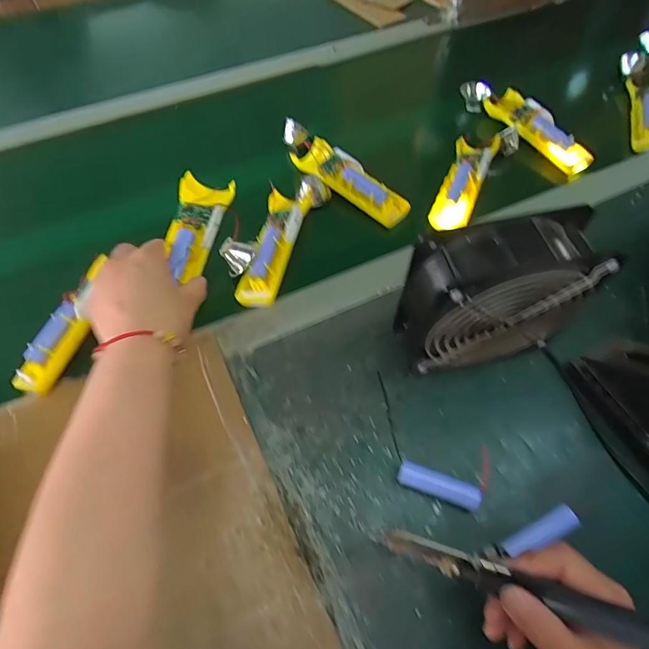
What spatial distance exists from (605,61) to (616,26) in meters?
0.053

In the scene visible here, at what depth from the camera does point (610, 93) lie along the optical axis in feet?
1.999

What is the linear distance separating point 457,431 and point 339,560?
147mm

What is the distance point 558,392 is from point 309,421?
0.779 ft

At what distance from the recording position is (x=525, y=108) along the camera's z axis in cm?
54.2

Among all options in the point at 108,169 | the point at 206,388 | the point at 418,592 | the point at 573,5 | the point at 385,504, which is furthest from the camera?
the point at 108,169

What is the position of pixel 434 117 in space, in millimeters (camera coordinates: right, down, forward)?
(202, -380, 807)

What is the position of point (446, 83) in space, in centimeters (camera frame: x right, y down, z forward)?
(20.9, -41.4, 75.6)

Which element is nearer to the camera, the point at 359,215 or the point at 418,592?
the point at 418,592

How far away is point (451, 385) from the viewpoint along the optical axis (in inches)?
16.28

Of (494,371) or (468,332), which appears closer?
(468,332)

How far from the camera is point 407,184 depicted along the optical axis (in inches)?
37.64

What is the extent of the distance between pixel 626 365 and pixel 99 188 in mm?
820

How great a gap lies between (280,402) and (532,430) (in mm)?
229

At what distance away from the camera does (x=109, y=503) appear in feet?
0.753

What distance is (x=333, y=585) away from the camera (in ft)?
1.094

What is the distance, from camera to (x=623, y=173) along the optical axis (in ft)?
1.697

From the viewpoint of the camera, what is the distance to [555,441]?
0.391 meters

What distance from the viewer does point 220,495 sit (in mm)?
361

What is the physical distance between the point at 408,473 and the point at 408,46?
2.385 feet

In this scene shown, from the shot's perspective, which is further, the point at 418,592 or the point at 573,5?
the point at 573,5

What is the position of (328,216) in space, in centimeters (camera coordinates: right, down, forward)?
(0.5, -13.2, 53.8)

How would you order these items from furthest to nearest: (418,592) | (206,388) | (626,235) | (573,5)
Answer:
1. (573,5)
2. (626,235)
3. (206,388)
4. (418,592)
